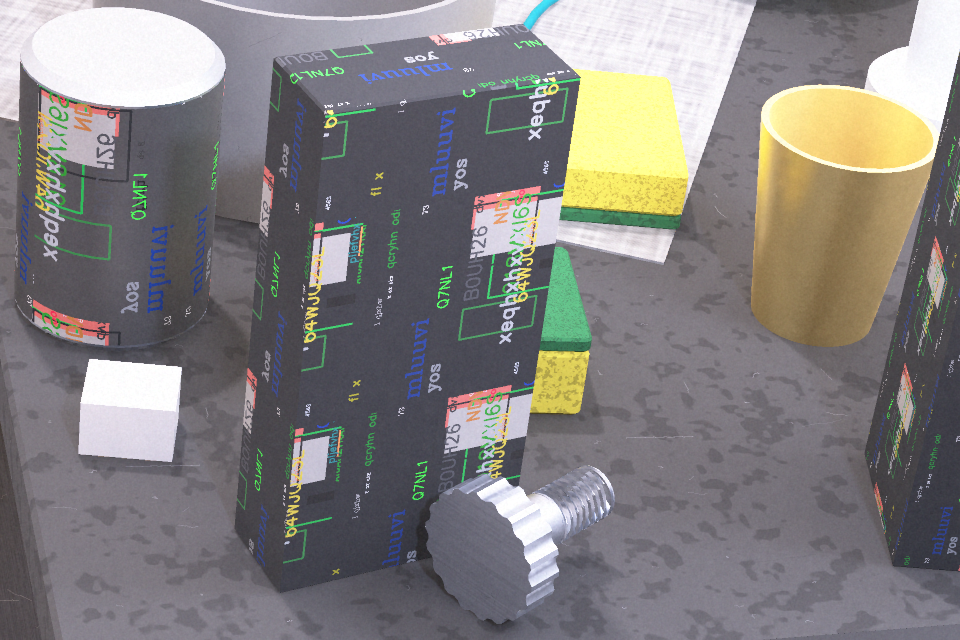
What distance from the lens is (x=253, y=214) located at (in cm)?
108.5

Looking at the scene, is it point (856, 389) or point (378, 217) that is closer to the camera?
point (378, 217)

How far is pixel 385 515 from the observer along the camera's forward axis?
89.2 centimetres

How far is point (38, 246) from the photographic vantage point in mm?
981

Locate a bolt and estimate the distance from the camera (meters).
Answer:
(510,538), 0.864 meters

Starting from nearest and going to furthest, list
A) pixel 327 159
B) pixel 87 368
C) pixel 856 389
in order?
pixel 327 159 → pixel 87 368 → pixel 856 389

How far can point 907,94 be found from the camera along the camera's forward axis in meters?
1.18

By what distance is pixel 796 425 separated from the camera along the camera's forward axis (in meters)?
1.01

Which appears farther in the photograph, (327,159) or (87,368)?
(87,368)

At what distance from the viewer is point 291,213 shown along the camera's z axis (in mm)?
826

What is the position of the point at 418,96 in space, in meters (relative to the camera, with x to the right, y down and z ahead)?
(-0.019, -0.068, 0.806)

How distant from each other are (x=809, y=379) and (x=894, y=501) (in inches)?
4.06

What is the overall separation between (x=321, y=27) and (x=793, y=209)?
196 mm

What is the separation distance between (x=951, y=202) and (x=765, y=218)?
5.87 inches

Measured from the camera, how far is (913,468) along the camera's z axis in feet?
3.02

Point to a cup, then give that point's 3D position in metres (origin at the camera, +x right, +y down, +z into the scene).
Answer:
(833, 208), at (0.135, -0.043, 1.017)

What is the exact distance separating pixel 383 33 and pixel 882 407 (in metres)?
0.25

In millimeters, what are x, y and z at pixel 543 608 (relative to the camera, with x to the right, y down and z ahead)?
(21, 97, 898)

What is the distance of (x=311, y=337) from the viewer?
835mm
